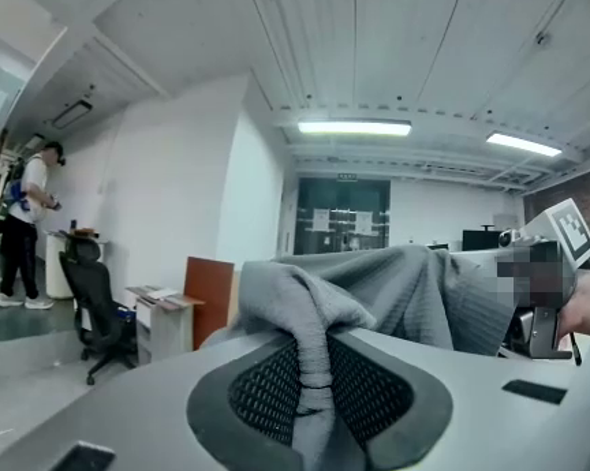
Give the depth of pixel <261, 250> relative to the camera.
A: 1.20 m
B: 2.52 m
B
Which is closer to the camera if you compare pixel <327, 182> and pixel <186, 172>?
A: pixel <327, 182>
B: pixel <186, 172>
B
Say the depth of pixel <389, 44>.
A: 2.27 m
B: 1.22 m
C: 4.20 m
B
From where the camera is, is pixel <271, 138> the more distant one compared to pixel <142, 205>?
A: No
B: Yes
B
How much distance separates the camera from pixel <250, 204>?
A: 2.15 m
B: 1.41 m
A
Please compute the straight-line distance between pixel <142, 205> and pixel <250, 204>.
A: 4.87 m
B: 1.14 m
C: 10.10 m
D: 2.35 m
B
